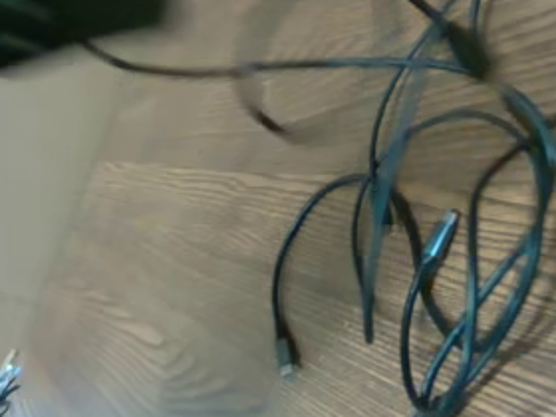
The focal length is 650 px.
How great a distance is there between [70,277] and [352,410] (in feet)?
2.018

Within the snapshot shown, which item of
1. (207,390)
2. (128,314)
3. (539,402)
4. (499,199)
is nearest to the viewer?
(539,402)

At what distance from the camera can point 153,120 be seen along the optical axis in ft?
2.801

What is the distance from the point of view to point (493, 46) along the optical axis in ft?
1.236

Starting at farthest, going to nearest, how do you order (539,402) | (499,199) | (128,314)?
(128,314) > (499,199) > (539,402)

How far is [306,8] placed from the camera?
0.600 m

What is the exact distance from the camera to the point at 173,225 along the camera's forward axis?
26.42 inches

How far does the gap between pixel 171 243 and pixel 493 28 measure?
0.394 m

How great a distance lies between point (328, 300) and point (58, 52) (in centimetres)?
23.4

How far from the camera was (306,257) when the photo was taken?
1.504ft

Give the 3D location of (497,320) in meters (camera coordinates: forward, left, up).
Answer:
(0.310, -0.107, -0.054)

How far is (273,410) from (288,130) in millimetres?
229

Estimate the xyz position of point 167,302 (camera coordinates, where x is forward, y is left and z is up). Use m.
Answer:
(0.620, 0.102, -0.088)

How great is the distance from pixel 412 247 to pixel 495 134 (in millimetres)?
81

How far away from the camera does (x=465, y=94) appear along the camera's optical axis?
0.382 metres

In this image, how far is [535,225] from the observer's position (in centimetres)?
30.7

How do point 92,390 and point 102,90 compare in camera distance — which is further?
point 102,90

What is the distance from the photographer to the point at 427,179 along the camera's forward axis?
38.3 cm

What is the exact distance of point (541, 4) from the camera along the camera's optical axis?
35.6 cm

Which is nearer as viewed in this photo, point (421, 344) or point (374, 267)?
point (421, 344)

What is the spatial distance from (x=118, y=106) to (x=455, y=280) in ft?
2.577

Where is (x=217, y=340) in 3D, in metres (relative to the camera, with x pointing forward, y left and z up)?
(0.520, 0.047, -0.103)
